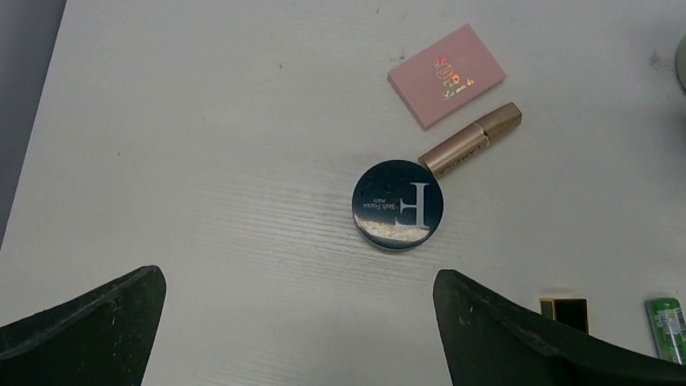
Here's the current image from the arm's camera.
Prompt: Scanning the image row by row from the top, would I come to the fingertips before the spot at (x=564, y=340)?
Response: Yes.

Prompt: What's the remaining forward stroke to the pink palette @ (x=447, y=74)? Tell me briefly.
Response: 22.6cm or so.

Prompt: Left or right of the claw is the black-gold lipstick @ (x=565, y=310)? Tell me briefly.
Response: I'd say right.

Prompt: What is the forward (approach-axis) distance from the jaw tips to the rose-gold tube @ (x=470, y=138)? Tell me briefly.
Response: That'd be 17.5cm.

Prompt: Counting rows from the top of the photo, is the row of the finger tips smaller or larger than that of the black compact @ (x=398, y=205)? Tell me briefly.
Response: The row number is larger for the finger tips.

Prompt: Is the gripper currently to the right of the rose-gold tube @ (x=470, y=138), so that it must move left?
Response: no

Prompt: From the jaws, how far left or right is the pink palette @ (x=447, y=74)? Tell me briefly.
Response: Roughly 10.4cm right for the pink palette @ (x=447, y=74).

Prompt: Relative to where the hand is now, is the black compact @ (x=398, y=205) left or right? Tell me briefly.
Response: Right, no doubt.

